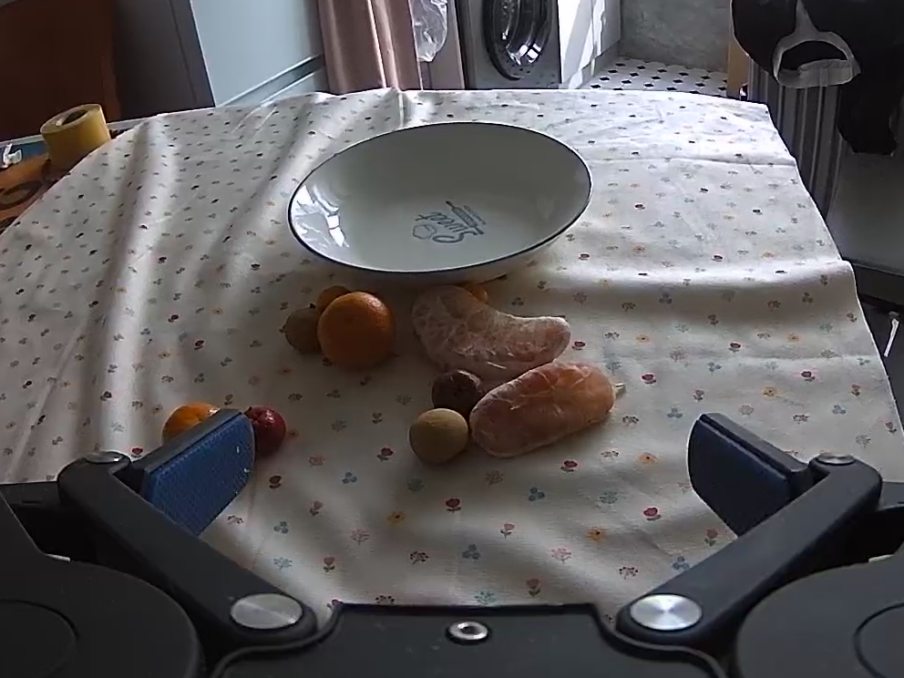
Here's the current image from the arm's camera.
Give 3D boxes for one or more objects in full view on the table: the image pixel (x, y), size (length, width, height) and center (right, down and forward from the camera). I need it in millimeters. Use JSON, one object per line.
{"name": "brown longan fruit", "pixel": [437, 436], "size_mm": [27, 16, 21], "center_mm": [-6, 50, 323]}
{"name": "peeled pomelo segment", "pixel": [546, 405], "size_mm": [72, 31, 20], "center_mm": [44, 36, 331]}
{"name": "peeled pomelo segment", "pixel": [457, 330], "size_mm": [85, 40, 25], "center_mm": [16, 5, 366]}

